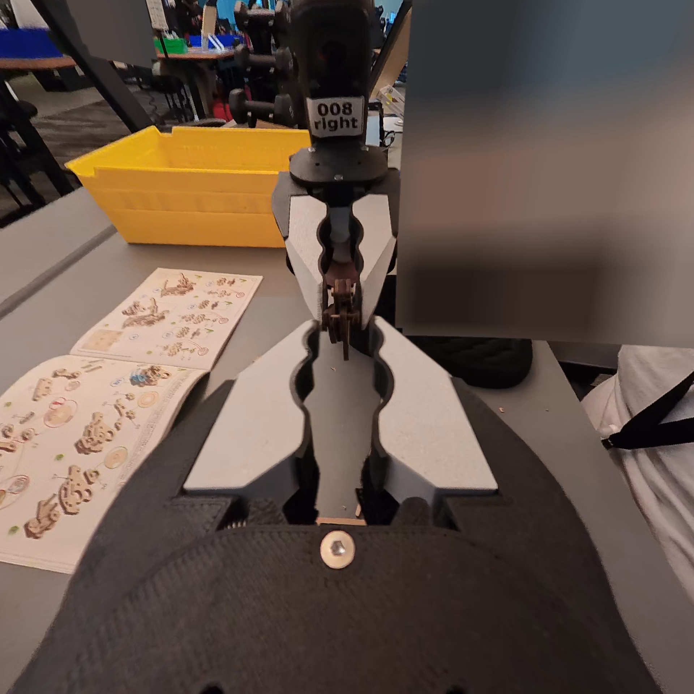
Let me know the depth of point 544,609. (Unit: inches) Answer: 1.7in
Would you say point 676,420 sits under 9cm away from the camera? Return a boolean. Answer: false
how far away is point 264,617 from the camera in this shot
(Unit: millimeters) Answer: 43mm
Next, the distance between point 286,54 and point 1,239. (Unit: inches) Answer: 31.4in
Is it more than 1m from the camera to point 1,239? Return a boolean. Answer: false
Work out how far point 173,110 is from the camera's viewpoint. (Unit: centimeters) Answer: 364.2cm
